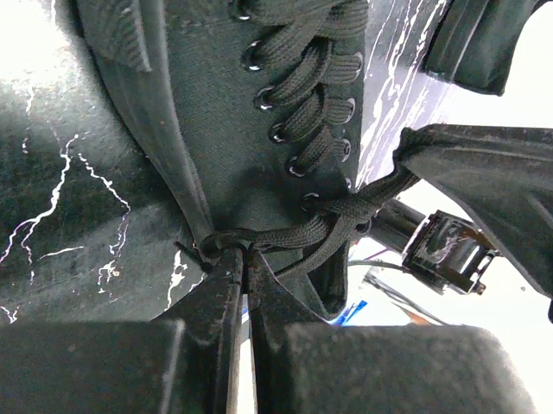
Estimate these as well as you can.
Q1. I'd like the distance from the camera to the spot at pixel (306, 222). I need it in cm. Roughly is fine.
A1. Approx. 15 centimeters.

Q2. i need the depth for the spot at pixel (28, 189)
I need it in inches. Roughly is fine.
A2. Approx. 4 inches.

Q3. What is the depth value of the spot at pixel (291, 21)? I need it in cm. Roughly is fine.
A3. Approx. 10 centimeters.

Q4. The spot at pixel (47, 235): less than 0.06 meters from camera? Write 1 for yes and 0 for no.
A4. 0

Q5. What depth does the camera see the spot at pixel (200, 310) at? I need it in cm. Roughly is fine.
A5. Approx. 8 centimeters.

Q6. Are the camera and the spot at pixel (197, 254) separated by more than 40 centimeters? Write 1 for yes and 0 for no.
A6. 0

